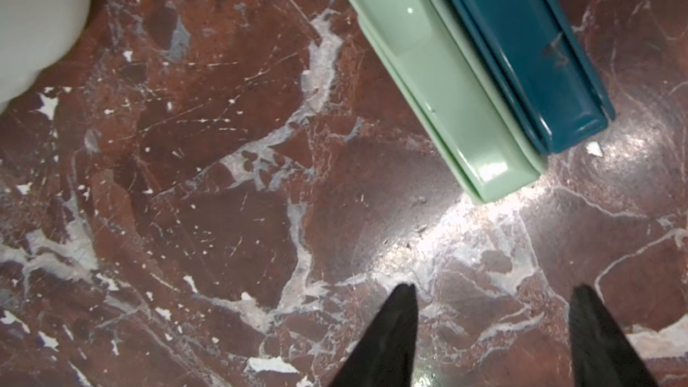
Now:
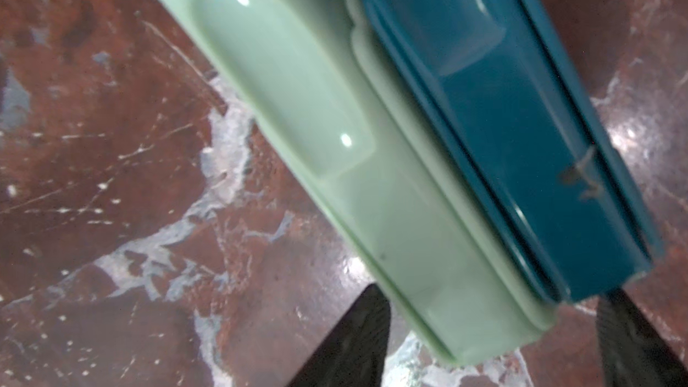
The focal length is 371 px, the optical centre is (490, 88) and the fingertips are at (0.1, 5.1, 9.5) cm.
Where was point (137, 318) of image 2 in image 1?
[246, 205]
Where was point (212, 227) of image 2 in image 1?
[305, 131]
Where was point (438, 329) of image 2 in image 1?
[468, 170]
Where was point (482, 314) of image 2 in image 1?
[498, 158]
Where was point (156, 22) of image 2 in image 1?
out of view
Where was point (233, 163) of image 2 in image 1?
[323, 81]
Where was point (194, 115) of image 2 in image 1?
[298, 46]
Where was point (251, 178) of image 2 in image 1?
[334, 92]
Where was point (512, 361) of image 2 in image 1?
[520, 237]
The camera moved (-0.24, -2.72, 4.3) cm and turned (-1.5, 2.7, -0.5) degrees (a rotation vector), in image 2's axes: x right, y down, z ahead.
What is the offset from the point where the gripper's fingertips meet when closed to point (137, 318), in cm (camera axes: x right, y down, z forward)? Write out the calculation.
Match in image 1: (246, 205)
Lens distortion: small
Corrected for the turn = (246, 205) rotated by (1.5, -2.7, 0.5) degrees = (221, 196)
Parallax in y = 196 - 318 = -122 px
Pixels from centre = 196 - 88 = 108 px
Depth = (focal length × move down - pixels from centre × move ahead) / parallax = (371 × (-2.72) - 108 × 4.3) / (-122) = (-1009.12 - 464.4) / (-122) = -1473.52 / (-122) = 12.1 cm
Right of the camera ≈ -11.6 cm
Down from the camera ≈ 7.1 cm
Offset = (right, down, depth) - fingertips = (-11.6, 7.1, 12.1) - (0.1, 5.1, 9.5) = (-11.7, 2.0, 2.6) cm
Between the fingers? no
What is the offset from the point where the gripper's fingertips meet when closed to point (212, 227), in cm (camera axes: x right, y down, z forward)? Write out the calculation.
Match in image 1: (305, 131)
Lens distortion: small
Corrected for the turn = (305, 131) rotated by (1.5, -2.7, 0.5) degrees = (283, 120)
Parallax in y = 120 - 227 = -107 px
Pixels from centre = 120 - 88 = 32 px
Depth = (focal length × move down - pixels from centre × move ahead) / parallax = (371 × (-2.72) - 32 × 4.3) / (-107) = (-1009.12 - 137.6) / (-107) = -1146.72 / (-107) = 10.7 cm
Right of the camera ≈ -8.1 cm
Down from the camera ≈ 3.7 cm
Offset = (right, down, depth) - fingertips = (-8.1, 3.7, 10.7) - (0.1, 5.1, 9.5) = (-8.2, -1.4, 1.2) cm
Between the fingers? no
